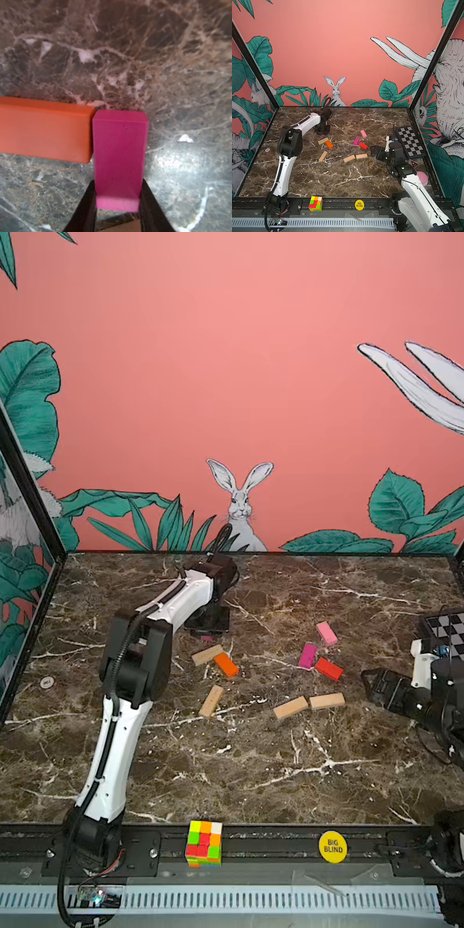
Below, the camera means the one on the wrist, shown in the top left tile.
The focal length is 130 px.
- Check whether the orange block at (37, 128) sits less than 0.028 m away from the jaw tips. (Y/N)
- N
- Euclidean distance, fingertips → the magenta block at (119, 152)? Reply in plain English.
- The magenta block at (119, 152) is located 3.8 cm from the end effector's fingertips.
